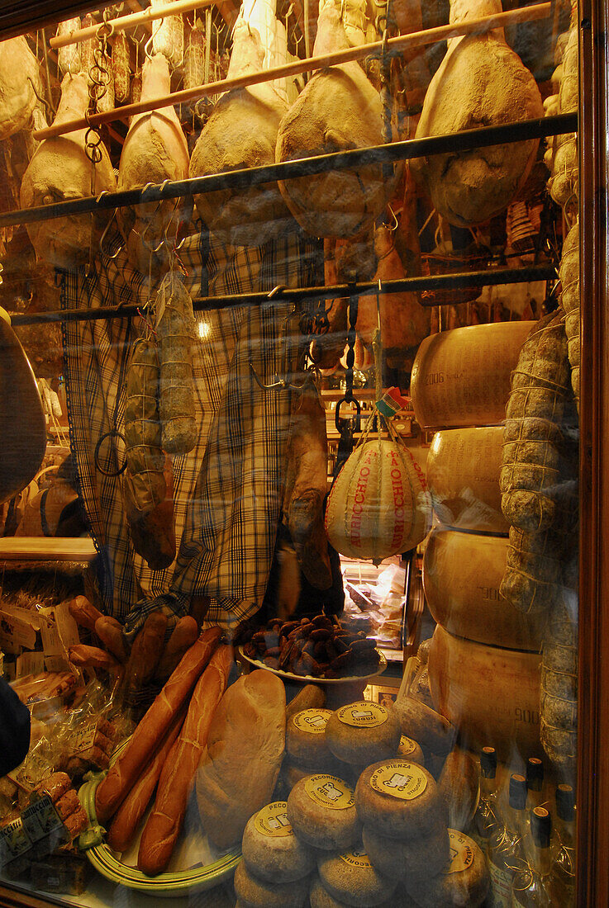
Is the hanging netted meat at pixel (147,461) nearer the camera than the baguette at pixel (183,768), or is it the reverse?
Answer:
baguette
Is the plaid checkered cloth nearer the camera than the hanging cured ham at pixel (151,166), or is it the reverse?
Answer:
hanging cured ham
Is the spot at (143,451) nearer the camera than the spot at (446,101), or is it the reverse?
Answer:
spot at (446,101)
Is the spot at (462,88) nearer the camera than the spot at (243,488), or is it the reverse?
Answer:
spot at (462,88)
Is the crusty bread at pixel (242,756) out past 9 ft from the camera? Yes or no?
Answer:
no
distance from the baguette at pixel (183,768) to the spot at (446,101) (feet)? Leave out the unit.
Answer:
4.4
